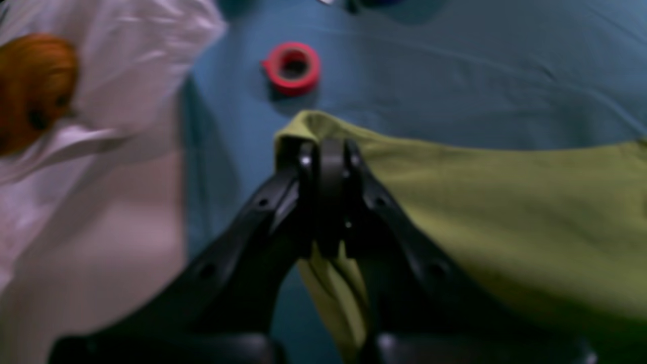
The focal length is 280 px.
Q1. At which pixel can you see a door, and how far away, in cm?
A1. I can't answer that: there isn't a door in the photo.

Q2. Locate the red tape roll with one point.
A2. (292, 68)

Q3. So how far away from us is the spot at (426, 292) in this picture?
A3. Maybe 5.7 centimeters.

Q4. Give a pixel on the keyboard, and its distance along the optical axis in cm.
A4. There isn't a keyboard in this view.

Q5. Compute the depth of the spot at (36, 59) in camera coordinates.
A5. 19.5 centimeters from the camera.

